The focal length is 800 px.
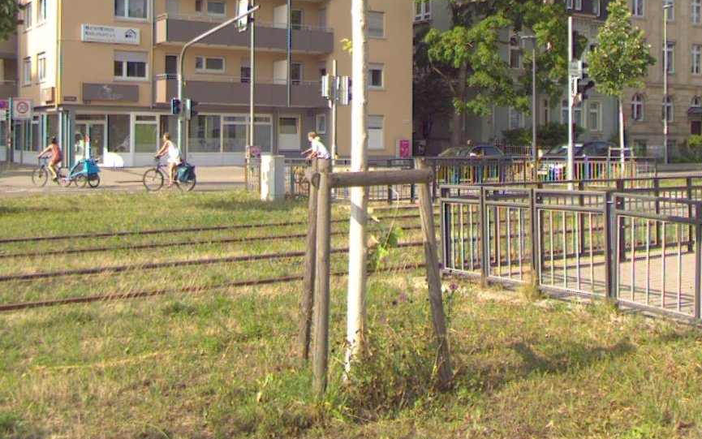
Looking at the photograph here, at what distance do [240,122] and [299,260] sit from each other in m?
32.3

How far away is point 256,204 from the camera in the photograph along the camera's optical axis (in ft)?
51.8

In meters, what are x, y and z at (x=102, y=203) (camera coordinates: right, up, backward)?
(-4.79, 0.29, -15.11)

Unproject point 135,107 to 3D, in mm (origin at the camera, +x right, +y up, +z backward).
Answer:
(-10435, 5149, -37617)

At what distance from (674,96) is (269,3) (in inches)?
1417

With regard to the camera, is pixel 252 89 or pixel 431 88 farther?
pixel 431 88

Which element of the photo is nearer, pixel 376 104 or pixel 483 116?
pixel 376 104

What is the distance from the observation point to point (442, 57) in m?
46.5

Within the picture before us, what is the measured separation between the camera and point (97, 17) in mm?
35769

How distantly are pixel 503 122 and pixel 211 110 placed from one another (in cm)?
1854

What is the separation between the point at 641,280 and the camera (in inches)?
315

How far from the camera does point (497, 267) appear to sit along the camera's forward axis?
856cm

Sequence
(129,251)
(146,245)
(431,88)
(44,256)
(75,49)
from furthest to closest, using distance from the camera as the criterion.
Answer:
(431,88) → (75,49) → (146,245) → (129,251) → (44,256)

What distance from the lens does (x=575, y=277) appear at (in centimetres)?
827

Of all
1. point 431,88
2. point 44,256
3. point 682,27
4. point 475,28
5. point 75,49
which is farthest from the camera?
point 682,27

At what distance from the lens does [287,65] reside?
4215 centimetres

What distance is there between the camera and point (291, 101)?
42419 mm

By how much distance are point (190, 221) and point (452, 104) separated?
111 ft

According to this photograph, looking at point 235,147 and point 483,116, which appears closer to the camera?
point 235,147

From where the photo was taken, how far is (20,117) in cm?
4166

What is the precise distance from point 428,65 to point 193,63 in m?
16.7

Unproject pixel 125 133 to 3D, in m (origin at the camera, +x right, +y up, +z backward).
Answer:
(-10.90, 3.95, -37.57)

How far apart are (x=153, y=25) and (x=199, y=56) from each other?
3.01 metres
